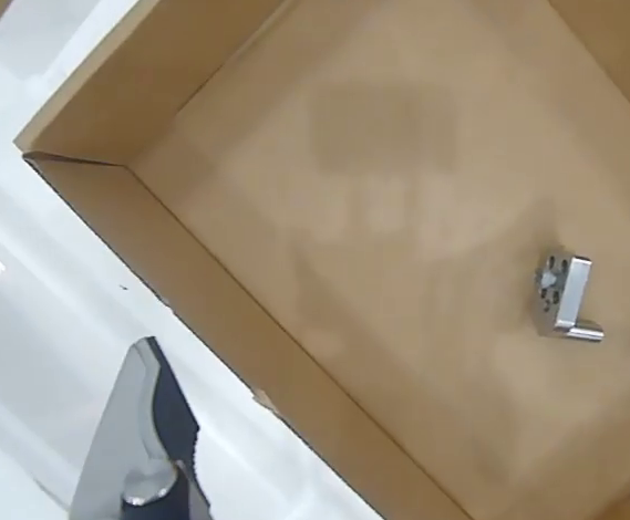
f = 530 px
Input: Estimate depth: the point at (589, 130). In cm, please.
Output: around 24.1 centimeters
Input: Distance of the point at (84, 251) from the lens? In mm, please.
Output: around 293 millimeters
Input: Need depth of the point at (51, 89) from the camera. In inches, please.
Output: around 11.3 inches
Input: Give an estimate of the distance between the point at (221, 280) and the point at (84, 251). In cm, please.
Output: around 8.0 centimeters
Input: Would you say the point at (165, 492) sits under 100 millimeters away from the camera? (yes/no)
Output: yes
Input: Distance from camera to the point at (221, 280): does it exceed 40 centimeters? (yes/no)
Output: no
